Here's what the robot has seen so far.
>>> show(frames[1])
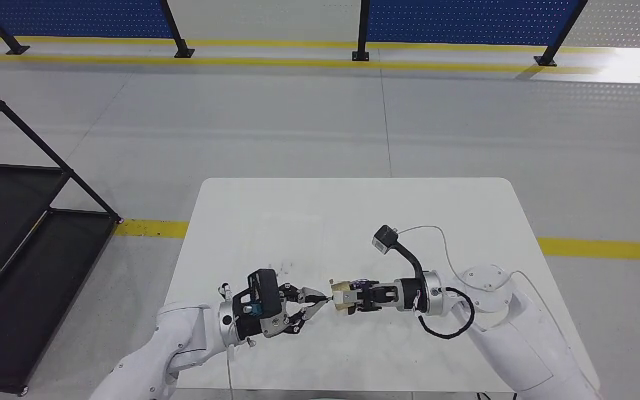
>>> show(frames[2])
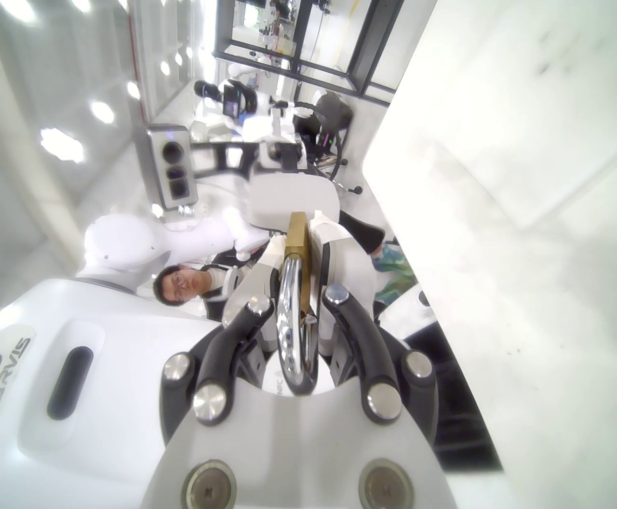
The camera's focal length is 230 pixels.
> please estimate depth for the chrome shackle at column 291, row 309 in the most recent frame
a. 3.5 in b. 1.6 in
a
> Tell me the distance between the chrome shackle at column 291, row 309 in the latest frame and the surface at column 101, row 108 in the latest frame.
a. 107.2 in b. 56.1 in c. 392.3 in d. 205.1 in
d
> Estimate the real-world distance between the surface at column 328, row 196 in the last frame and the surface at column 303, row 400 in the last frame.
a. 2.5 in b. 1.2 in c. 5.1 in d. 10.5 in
c
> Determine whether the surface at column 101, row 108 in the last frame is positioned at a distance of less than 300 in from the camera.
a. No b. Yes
b
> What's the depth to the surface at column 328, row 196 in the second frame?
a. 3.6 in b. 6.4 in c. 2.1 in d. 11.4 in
b
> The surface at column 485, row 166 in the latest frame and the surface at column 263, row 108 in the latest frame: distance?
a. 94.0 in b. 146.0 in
a
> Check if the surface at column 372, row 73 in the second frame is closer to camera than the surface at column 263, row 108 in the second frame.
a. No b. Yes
b
